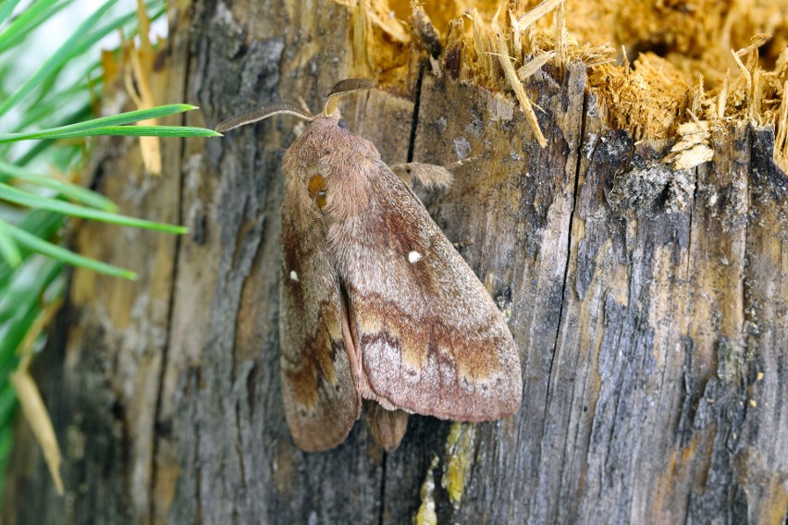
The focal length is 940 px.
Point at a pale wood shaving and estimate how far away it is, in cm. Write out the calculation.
Position in the image: (517, 84)
Edge pixels: (493, 20), (543, 147)
Size in pixels = √((543 - 493)² + (147 - 20)²) = 136 px
Physical size ≈ 1.3 cm
Depth = focal length · physical size / size in pixels = 940 · 1.3 / 136 = 9.0 cm
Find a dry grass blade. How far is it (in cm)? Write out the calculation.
Position in the image: (39, 422)
Edge pixels: (18, 371), (62, 494)
Size in pixels = √((62 - 18)² + (494 - 371)²) = 131 px
Physical size ≈ 1.7 cm
Depth = focal length · physical size / size in pixels = 940 · 1.7 / 131 = 12.2 cm
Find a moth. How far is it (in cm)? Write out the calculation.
Position in the image: (377, 295)
Edge pixels: (291, 103), (424, 414)
Size in pixels = √((424 - 291)² + (414 - 103)²) = 338 px
Physical size ≈ 3.4 cm
Depth = focal length · physical size / size in pixels = 940 · 3.4 / 338 = 9.5 cm
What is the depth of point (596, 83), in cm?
8.9
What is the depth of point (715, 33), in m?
0.11
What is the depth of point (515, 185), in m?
0.09
